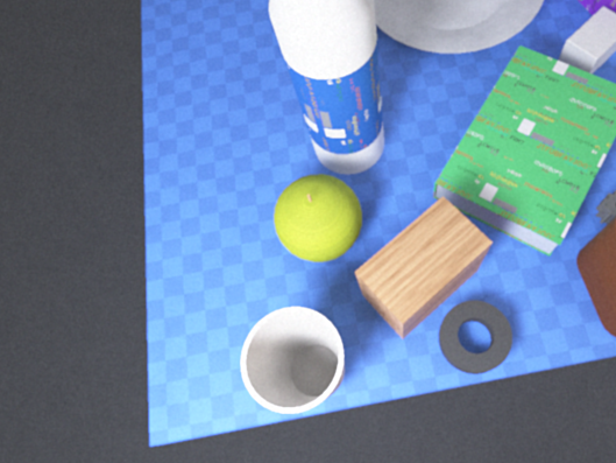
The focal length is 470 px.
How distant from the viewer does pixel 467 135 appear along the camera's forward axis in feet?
1.482

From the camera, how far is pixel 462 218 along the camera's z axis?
372mm

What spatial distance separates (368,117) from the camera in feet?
1.380

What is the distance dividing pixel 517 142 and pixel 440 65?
0.145m

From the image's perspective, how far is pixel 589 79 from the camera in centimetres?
44.8

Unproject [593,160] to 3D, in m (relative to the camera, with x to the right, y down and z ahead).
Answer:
(0.273, -0.068, 0.416)

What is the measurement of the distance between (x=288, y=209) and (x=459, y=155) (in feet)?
0.579

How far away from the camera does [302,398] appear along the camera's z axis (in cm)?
39.4

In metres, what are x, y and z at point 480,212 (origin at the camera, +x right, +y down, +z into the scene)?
(0.169, -0.018, 0.439)

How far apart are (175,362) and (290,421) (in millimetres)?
635

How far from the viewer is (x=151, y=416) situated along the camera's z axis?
1.458ft

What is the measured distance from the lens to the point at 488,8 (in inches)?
21.24

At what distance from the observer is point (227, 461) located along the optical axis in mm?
1014

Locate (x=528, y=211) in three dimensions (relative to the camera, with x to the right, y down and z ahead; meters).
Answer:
(0.205, -0.018, 0.411)

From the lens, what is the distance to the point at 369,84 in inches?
15.22
